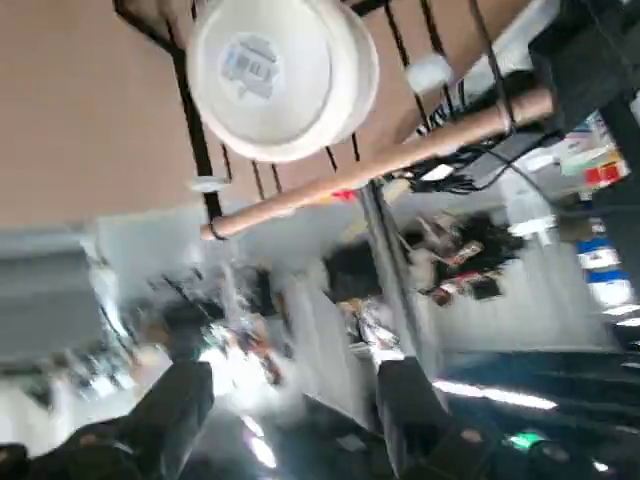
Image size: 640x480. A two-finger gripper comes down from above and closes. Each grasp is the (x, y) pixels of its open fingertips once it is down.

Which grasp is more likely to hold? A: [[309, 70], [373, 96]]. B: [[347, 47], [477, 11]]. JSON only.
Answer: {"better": "B", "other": "misses"}

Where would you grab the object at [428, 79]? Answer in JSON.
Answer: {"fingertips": [[374, 51], [456, 8]]}

